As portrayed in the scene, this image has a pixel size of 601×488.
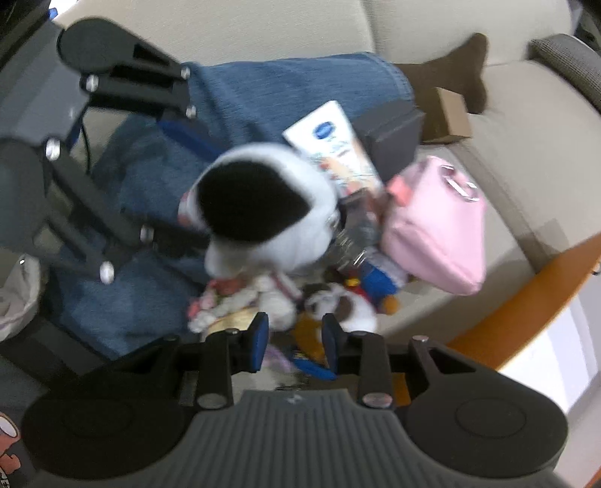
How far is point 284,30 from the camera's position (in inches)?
10.28

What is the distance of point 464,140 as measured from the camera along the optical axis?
0.286m

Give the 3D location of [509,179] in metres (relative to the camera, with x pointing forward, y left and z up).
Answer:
(0.258, -0.250, 0.087)

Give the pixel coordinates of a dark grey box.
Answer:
(390, 128)

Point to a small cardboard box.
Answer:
(448, 116)

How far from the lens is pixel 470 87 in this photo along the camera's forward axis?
317 mm

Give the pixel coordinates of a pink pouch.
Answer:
[436, 229]

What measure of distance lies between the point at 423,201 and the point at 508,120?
266 millimetres

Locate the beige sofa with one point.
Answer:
(526,124)

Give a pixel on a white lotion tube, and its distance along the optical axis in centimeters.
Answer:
[334, 146], 23.3 centimeters

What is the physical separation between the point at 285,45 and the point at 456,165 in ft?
0.815

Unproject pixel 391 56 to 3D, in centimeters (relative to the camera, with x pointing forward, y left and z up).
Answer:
(34.8, -14.7, 30.8)

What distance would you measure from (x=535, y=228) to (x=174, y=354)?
353 mm

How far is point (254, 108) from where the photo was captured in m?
0.218

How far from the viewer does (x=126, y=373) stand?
2.40 inches

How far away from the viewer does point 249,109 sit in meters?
0.214

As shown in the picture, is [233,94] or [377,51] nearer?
[233,94]

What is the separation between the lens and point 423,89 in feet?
0.998

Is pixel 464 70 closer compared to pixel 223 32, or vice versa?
pixel 223 32

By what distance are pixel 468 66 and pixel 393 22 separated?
0.144 m

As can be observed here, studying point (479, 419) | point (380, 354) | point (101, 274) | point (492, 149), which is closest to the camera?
point (479, 419)

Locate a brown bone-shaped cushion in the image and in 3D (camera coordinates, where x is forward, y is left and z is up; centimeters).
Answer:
(458, 64), at (33.5, -26.6, 31.4)

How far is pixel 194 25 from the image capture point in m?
0.212
